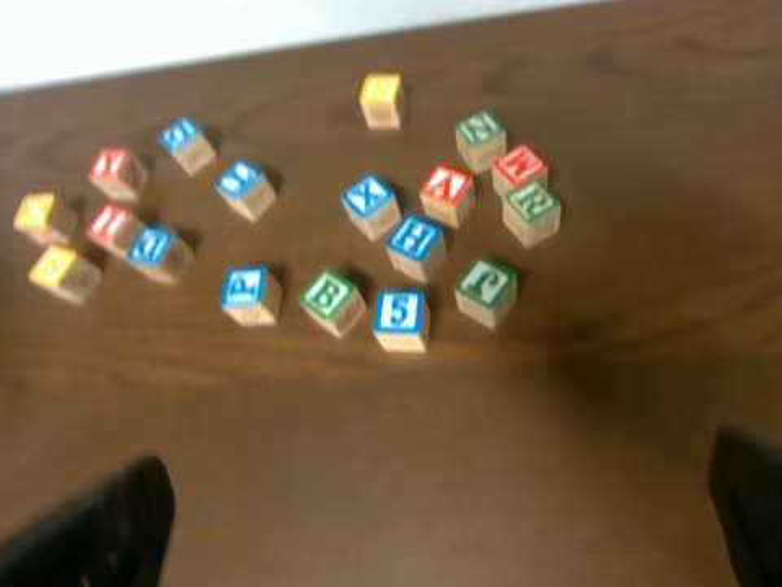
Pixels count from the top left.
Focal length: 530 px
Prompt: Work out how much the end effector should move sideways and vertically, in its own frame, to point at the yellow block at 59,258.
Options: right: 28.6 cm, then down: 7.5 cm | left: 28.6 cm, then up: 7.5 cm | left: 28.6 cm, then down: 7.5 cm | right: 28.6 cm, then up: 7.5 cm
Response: left: 28.6 cm, then down: 7.5 cm

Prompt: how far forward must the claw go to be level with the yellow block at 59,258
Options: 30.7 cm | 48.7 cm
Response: 30.7 cm

